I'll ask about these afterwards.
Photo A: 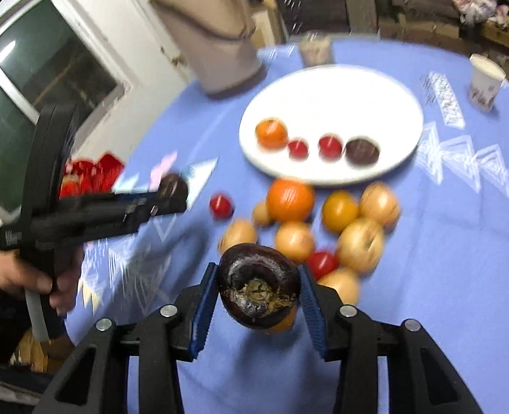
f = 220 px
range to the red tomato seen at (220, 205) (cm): 26.0
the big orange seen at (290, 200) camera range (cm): 19.9
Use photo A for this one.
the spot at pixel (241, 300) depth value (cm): 10.2
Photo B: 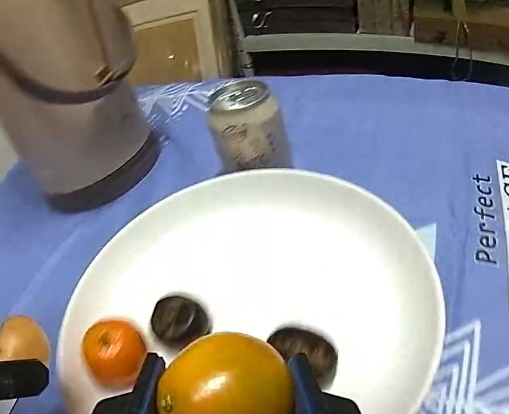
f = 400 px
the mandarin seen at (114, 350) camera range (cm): 22.8
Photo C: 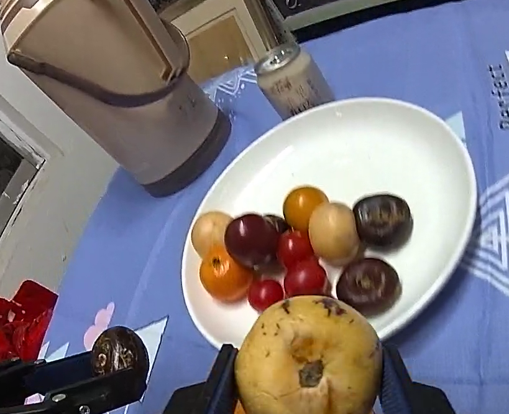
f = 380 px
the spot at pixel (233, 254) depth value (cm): 28.8
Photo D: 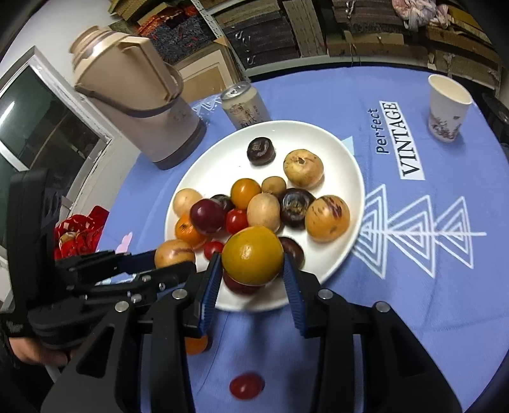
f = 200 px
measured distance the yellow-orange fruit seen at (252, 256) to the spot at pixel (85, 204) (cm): 136.1
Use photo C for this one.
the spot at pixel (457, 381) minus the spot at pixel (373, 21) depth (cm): -32.0
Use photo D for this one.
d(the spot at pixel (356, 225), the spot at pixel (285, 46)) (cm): 122.0
